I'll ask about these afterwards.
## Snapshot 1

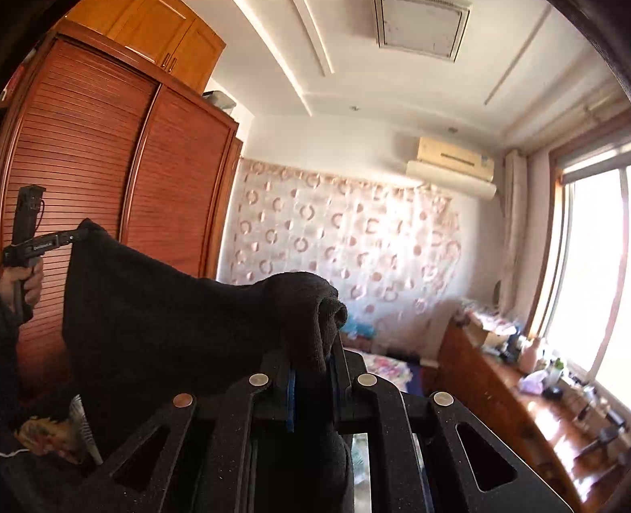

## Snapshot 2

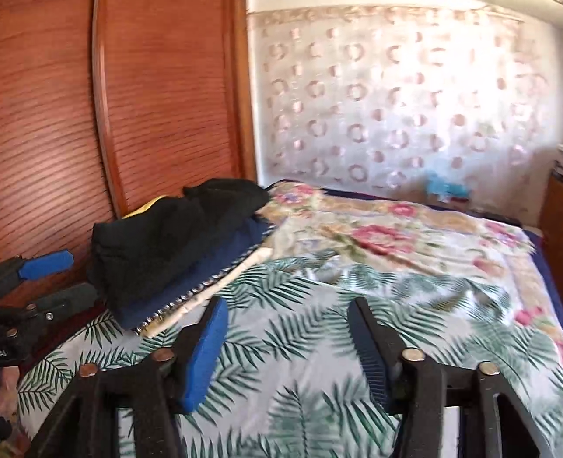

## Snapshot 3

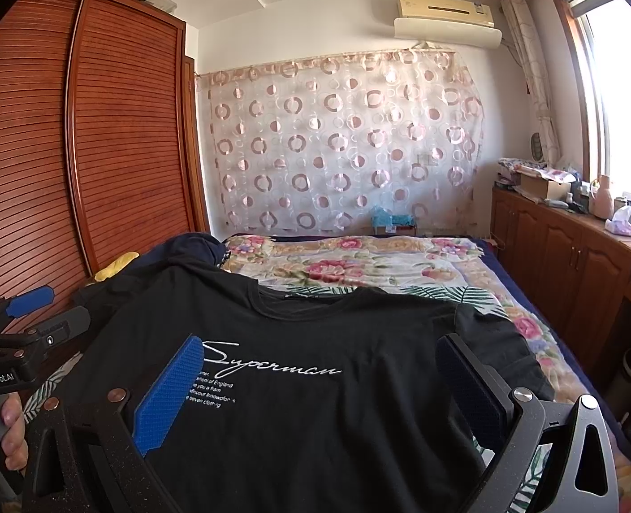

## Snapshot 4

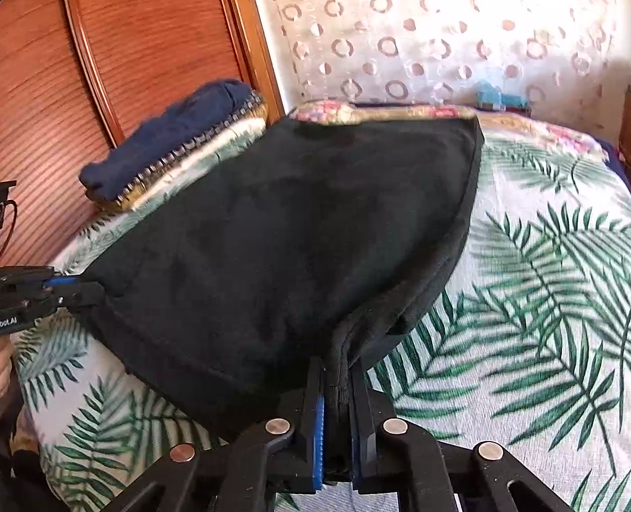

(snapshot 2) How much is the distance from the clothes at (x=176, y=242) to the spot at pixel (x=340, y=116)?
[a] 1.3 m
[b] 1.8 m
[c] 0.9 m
b
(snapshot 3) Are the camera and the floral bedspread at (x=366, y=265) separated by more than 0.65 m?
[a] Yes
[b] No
a
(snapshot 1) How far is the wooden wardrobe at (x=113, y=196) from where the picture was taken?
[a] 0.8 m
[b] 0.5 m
a
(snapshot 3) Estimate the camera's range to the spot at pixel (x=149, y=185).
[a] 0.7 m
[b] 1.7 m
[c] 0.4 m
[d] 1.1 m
d
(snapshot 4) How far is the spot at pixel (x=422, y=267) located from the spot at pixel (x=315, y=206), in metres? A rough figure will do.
0.1 m
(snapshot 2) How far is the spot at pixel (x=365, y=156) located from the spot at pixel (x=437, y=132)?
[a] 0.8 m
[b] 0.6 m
b
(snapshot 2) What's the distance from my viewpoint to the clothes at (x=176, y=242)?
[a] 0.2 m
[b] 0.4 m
b
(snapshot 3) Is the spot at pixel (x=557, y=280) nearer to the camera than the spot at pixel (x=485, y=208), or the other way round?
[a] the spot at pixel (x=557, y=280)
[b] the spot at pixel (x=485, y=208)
a
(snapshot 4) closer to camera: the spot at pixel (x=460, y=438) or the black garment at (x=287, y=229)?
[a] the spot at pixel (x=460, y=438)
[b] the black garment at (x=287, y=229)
a
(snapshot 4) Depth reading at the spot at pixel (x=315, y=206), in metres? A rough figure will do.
0.2 m
